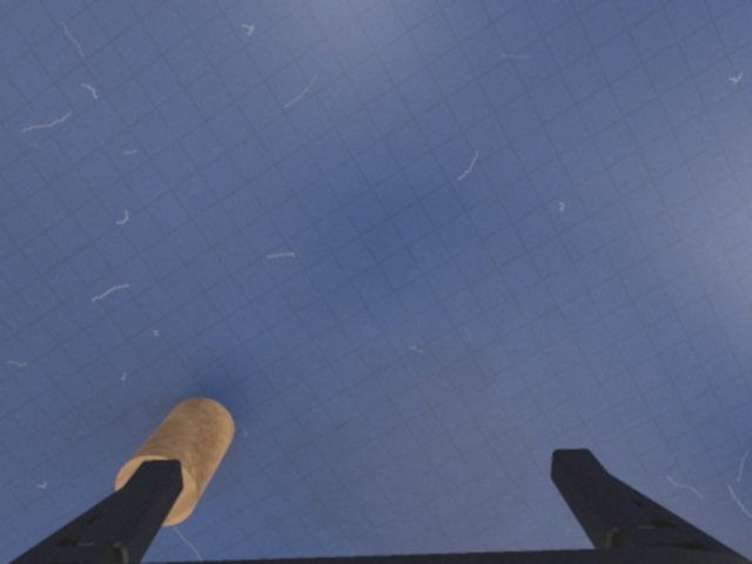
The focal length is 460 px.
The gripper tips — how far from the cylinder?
0.128 metres
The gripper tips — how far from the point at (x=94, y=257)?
0.181 metres
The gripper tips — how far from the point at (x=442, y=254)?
0.128 metres
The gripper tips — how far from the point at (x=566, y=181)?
0.160 metres
